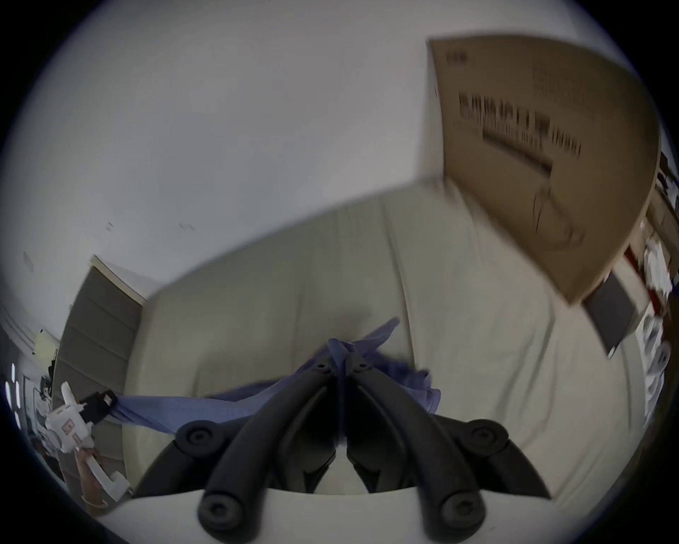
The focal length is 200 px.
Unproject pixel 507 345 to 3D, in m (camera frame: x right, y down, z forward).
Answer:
(0.269, 0.116, 0.233)

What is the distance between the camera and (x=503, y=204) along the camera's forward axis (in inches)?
15.13

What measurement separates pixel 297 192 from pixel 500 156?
58.1 centimetres

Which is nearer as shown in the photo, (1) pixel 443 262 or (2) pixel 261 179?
(1) pixel 443 262

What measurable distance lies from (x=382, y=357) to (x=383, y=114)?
603 mm

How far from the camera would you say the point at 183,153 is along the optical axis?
1.272 ft

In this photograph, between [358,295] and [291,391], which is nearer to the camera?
[291,391]

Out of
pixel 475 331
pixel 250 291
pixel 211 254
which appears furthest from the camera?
pixel 211 254

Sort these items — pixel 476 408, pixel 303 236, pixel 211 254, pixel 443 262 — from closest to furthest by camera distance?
pixel 476 408 → pixel 443 262 → pixel 303 236 → pixel 211 254

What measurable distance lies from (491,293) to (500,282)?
0.116ft

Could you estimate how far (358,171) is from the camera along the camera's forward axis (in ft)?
1.89

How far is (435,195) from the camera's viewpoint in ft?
1.61

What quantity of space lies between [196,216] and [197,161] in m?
0.20

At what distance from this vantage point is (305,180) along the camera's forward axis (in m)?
0.56

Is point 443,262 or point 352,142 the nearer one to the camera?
point 443,262

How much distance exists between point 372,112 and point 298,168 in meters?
0.27

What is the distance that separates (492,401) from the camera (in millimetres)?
194

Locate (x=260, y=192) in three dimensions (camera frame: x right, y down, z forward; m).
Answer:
(-0.242, -0.245, 0.558)

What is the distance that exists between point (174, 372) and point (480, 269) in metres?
0.76

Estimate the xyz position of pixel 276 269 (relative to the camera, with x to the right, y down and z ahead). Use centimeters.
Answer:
(-15.3, -0.7, 47.4)

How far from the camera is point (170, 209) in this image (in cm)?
49.6

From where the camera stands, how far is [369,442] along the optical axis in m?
0.06

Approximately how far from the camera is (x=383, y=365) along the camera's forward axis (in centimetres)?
27.9
